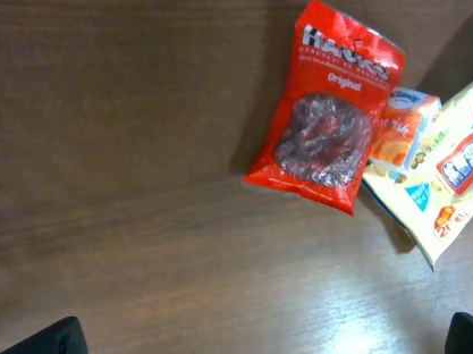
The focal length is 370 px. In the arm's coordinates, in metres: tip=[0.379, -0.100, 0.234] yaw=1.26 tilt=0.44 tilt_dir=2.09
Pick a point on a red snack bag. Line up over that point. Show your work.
Red snack bag: at (347, 62)
Spot straight below the gripper: (184, 205)
Offset right in the picture ≈ 0.135 m
Offset up in the picture ≈ 0.124 m
Picture right, in the arm's axes = (cos(yaw), sin(yaw)) = (cos(1.26), sin(1.26)) = (0.306, 0.952)
Picture up, in the arm's axes = (-sin(yaw), cos(yaw)) = (-0.952, 0.306)
Move = offset right · picture right + offset up · picture up = 0.135 · (0.306, 0.952) + 0.124 · (-0.952, 0.306) = (-0.077, 0.166) m
New position = tip + move = (0.379, -0.100) + (-0.077, 0.166) = (0.302, 0.066) m
Length of the move = √((-0.077)² + 0.166²) = 0.183 m
Lined up to begin with (within 0.02 m)? 0.183 ≥ 0.02, so no
